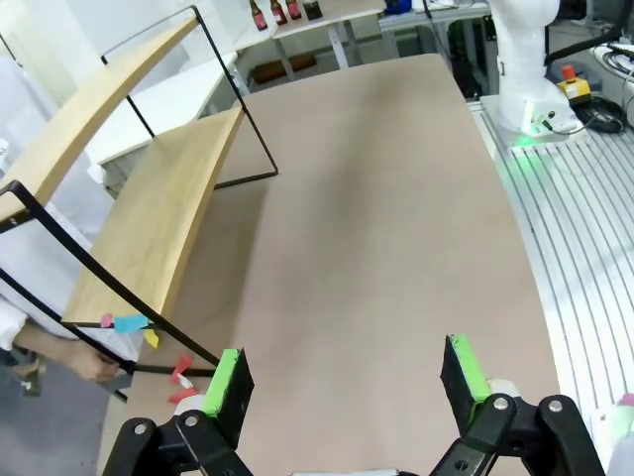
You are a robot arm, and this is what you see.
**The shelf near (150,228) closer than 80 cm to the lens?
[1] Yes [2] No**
1

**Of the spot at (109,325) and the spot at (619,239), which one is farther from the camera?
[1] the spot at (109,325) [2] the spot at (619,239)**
2

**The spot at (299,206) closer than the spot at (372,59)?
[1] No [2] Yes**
2

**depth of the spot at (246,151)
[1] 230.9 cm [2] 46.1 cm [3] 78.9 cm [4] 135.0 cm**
3

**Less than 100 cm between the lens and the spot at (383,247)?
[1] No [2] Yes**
2

